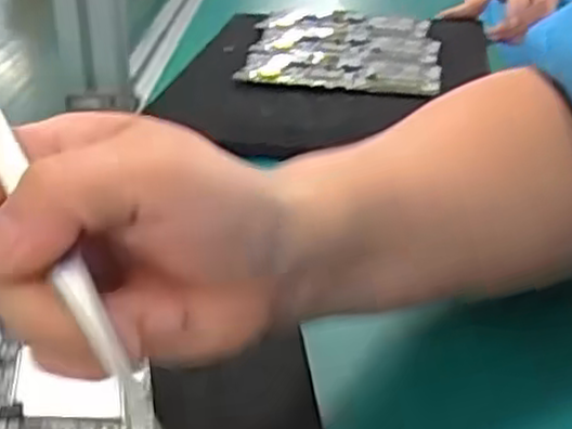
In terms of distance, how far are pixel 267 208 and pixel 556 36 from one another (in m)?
0.20

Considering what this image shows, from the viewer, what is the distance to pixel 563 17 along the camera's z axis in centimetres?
37.4

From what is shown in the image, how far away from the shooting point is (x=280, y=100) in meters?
0.61

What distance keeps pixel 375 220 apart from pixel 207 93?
33.4 centimetres

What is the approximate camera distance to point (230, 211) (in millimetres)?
225

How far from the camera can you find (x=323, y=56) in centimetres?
67.5

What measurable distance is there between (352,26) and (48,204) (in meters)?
0.58

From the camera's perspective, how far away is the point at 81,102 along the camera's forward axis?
54.7 centimetres

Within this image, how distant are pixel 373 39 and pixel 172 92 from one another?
0.20 meters

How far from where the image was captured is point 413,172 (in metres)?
0.31

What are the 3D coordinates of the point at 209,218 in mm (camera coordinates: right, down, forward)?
(-21, 1, 222)

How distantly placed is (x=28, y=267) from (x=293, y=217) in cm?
8.1

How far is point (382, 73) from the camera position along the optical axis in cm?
64.5

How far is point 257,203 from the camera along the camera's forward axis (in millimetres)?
235

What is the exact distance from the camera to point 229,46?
0.72 meters

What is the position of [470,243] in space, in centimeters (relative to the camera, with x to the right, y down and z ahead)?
(6.9, 1.1, 32.8)

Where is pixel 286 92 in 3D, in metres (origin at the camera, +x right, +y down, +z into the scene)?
(-0.001, -0.094, 0.621)
